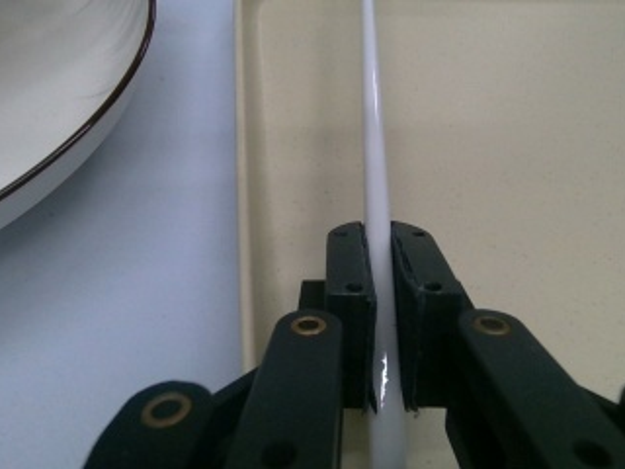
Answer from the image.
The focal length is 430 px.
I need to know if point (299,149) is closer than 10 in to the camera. Yes
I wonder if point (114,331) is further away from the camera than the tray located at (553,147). No
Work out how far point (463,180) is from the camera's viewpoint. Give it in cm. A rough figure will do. ~13 cm
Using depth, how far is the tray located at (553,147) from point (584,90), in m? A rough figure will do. ~0.04 m
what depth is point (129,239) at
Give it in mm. ~119 mm
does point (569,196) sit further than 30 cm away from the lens No
